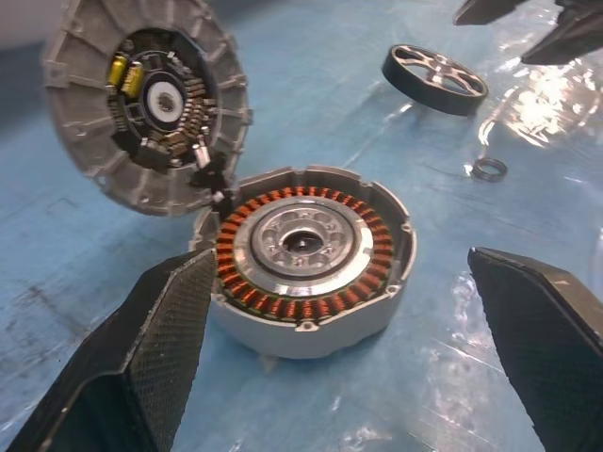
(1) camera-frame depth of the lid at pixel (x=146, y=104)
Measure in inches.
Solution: around 5.7 inches
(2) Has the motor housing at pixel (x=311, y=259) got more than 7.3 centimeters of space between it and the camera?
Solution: yes
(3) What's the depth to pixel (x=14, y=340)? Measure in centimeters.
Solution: around 16.8 centimeters
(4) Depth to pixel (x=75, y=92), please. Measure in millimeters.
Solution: around 120 millimeters
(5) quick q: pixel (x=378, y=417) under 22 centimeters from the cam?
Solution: yes
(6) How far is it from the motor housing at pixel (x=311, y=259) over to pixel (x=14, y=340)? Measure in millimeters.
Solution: around 142 millimeters
